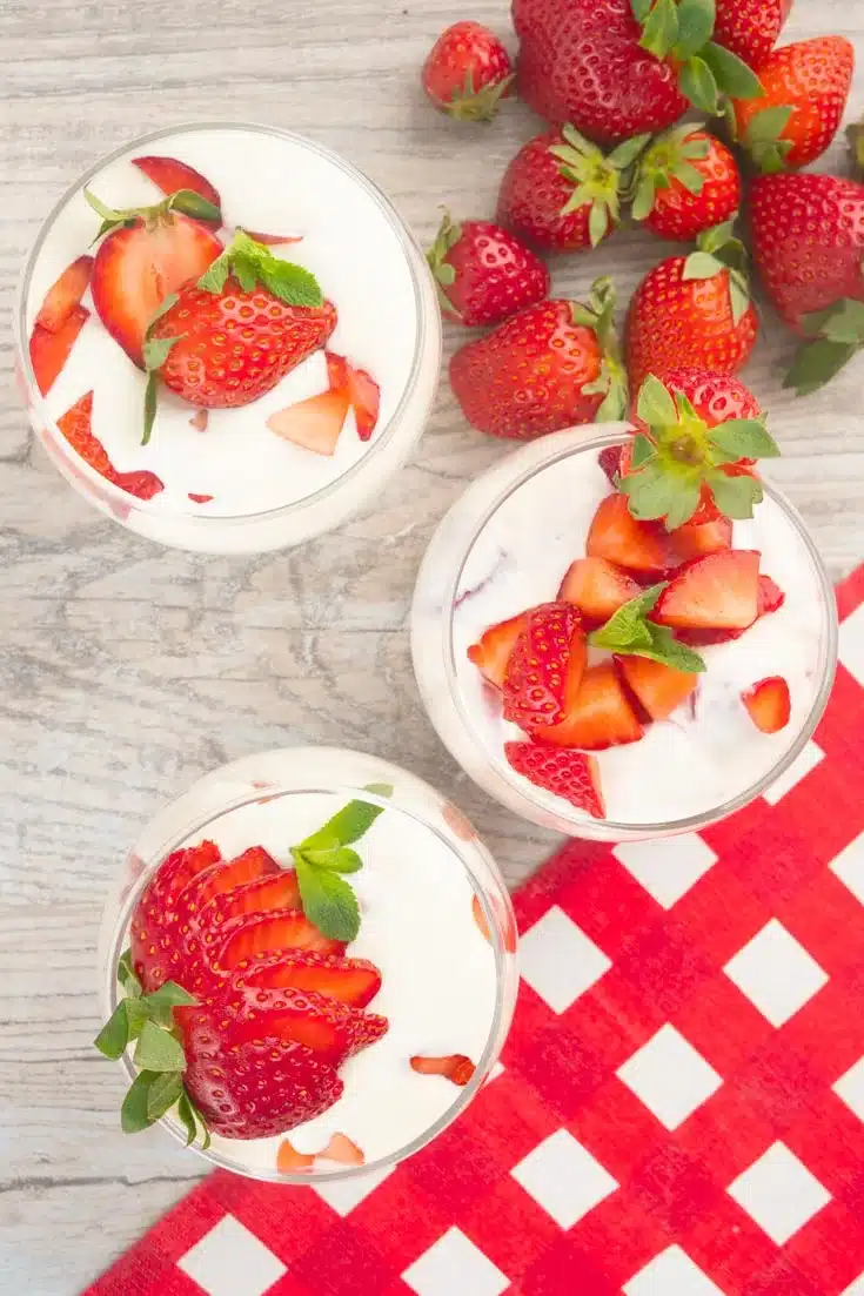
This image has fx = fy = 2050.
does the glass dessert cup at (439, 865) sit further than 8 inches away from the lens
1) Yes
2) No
1)
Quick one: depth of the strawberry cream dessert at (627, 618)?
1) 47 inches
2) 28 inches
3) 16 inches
3)
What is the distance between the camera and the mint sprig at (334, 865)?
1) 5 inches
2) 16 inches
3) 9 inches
2)
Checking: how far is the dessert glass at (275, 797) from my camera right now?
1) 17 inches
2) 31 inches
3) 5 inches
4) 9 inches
1)
